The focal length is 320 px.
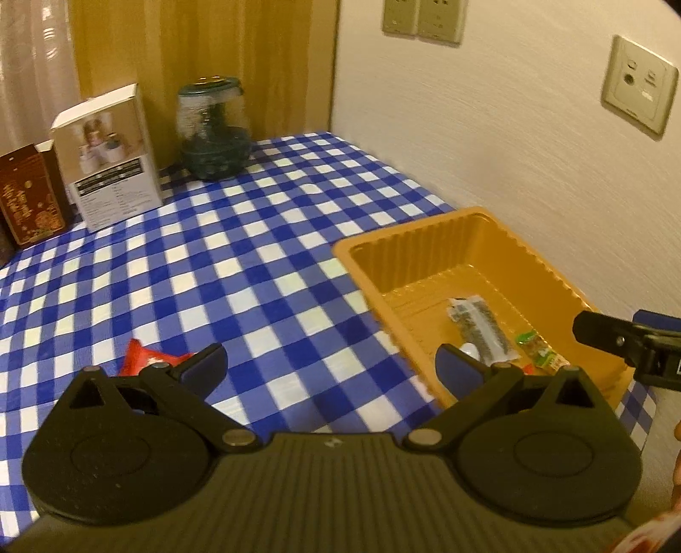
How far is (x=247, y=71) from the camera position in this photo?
494 mm

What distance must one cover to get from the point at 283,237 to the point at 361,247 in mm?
134

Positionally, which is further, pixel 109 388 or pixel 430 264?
pixel 430 264

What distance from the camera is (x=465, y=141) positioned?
0.404 m

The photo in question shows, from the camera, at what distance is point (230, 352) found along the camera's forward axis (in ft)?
0.883

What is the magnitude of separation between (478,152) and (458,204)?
0.093 meters

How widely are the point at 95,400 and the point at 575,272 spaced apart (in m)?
0.455

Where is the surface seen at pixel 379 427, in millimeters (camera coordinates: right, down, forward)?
(37, 125, 225)

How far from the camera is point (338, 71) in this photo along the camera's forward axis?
0.580m

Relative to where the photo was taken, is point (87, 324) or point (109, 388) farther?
point (87, 324)

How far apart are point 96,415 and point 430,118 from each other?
0.516 metres

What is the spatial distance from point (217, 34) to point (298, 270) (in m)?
0.444

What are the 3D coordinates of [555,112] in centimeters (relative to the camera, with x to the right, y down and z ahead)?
(26.3, -18.3, 27.1)

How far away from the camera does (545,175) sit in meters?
0.316

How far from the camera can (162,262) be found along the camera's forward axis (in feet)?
1.139

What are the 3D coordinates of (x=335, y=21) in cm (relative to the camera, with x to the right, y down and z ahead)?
(0.7, -50.2, 50.5)

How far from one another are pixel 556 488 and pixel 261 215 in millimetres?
428

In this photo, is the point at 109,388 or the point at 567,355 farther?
the point at 567,355

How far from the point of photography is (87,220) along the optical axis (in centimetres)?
37.2

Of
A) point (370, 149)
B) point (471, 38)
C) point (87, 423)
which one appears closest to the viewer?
point (87, 423)

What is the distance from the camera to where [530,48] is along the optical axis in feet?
0.841

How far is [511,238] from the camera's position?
0.317m

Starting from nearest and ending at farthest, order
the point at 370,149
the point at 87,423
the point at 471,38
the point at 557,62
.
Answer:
1. the point at 87,423
2. the point at 557,62
3. the point at 471,38
4. the point at 370,149
